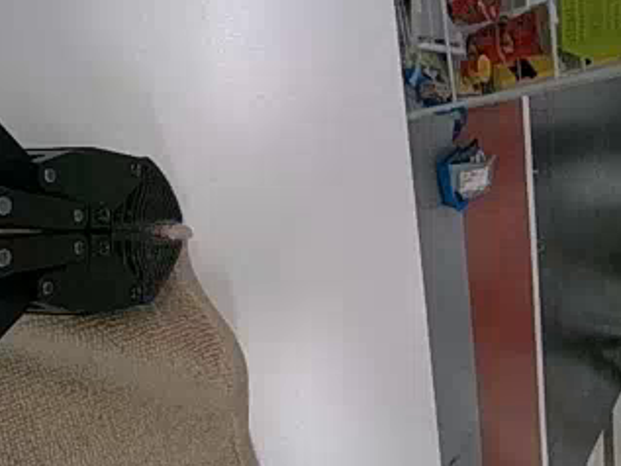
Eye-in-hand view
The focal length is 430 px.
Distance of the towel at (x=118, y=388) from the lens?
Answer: 18.7 cm
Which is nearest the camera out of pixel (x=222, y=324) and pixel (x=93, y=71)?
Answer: Pixel (x=93, y=71)
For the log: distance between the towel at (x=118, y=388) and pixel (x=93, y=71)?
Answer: 13.7 cm
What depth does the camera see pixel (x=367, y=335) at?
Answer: 30.5 cm
